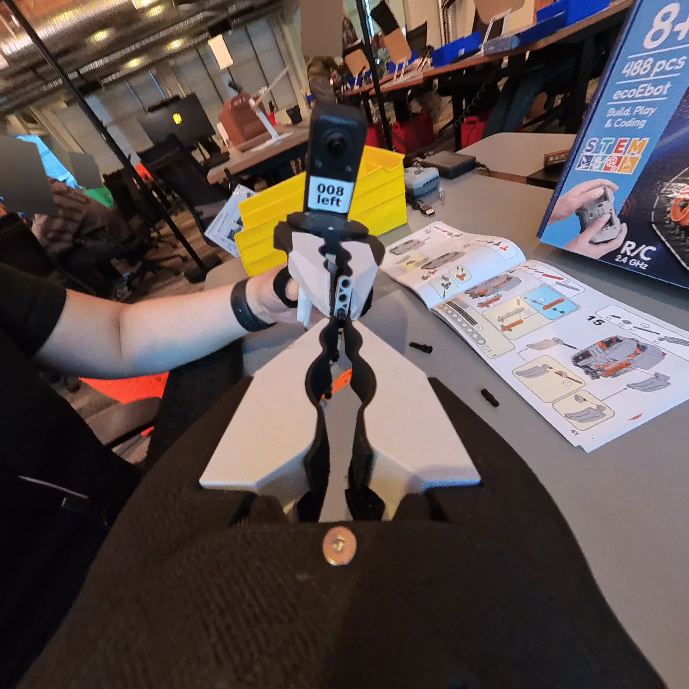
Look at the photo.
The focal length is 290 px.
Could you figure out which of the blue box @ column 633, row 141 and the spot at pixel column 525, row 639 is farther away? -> the blue box @ column 633, row 141
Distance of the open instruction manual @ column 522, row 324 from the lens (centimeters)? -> 26.1 centimeters
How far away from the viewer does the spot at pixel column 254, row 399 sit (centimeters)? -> 8.6 centimeters
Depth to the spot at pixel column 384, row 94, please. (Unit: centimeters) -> 315.9 centimeters
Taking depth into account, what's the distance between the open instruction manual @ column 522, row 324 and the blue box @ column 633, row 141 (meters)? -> 0.158 meters
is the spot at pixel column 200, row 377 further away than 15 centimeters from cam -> yes
